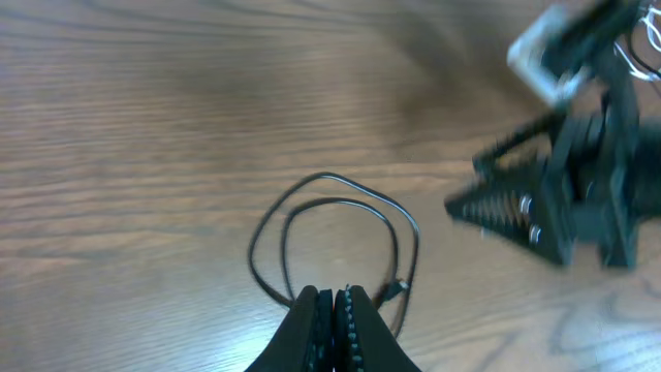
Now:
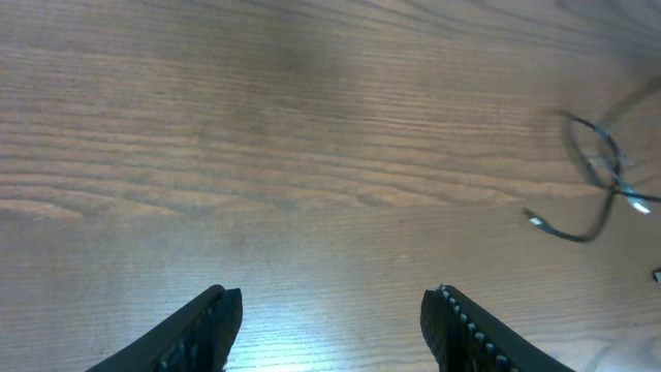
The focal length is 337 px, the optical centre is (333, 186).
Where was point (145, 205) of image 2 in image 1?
[45, 259]
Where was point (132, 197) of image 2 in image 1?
[29, 254]
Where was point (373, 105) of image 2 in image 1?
[280, 113]
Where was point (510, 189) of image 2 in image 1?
[440, 172]
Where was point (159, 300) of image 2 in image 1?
[75, 357]
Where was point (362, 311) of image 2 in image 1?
hidden
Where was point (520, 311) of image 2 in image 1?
[471, 293]
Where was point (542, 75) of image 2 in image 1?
[454, 54]
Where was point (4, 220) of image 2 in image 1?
out of view
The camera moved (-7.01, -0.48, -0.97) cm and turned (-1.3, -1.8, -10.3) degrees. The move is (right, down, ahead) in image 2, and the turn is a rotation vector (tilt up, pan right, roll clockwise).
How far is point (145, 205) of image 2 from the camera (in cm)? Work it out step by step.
Same point in image 1: (45, 259)
Lens distortion: small
With the camera's turn undone = (45, 259) rotated by (1.3, 1.8, 10.3) degrees = (56, 199)
Shift in x = 56 - 145 = -89 px
Pixels from centre = 56 - 333 = -277 px
Depth = (focal length * move right - pixels from centre * move ahead) / shift = (337 * (-7.01) - (-277) * (-0.97)) / (-89) = (-2362.37 - 268.69) / (-89) = -2631.06 / (-89) = 29.6 cm
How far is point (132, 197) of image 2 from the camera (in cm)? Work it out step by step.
Same point in image 1: (29, 254)
Lens distortion: small
With the camera's turn undone = (29, 254) rotated by (1.3, 1.8, 10.3) degrees = (42, 192)
Shift in x = 42 - 132 = -90 px
Pixels from centre = 42 - 333 = -291 px
Depth = (focal length * move right - pixels from centre * move ahead) / shift = (337 * (-7.01) - (-291) * (-0.97)) / (-90) = (-2362.37 - 282.27) / (-90) = -2644.64 / (-90) = 29.4 cm
